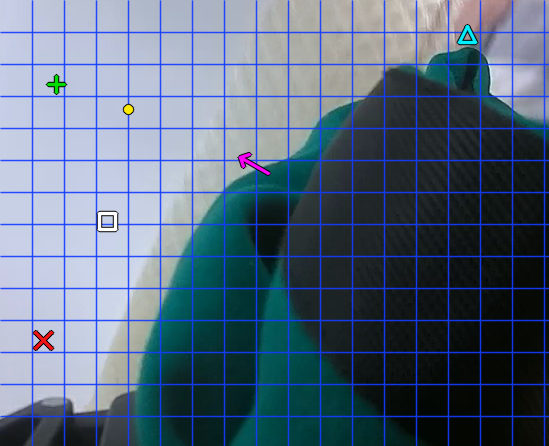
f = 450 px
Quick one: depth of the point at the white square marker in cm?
123.9
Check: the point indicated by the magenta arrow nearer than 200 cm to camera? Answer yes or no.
yes
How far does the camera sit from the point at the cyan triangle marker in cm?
74.0
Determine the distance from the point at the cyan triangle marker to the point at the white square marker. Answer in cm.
102.5
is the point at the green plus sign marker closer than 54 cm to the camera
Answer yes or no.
no
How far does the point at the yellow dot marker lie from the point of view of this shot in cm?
118.6
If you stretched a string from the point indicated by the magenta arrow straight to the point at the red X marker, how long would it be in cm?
88.3
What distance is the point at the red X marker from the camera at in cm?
131.9
